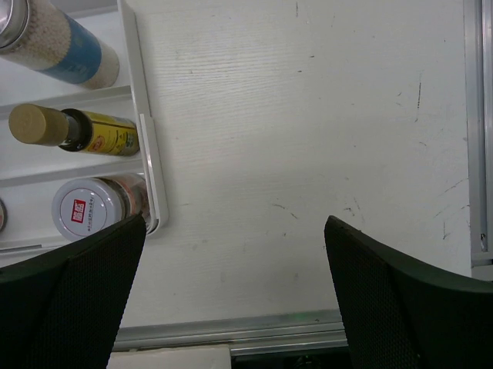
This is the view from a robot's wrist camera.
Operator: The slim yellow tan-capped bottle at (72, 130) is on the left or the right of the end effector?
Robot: left
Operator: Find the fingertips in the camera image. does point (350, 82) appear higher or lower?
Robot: Point (350, 82) is higher in the camera image.
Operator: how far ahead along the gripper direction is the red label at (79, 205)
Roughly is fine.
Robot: Looks like 8 cm.
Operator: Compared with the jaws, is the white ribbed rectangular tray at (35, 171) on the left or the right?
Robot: Left, no doubt.
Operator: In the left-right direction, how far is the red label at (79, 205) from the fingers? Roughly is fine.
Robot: It's 14 cm to the left.
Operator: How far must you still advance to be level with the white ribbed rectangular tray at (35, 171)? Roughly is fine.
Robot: About 17 cm, forward only.
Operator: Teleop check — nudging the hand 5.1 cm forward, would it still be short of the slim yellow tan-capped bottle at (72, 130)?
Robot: Yes
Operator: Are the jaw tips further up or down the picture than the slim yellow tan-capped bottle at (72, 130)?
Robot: In the picture, the jaw tips appear further down.
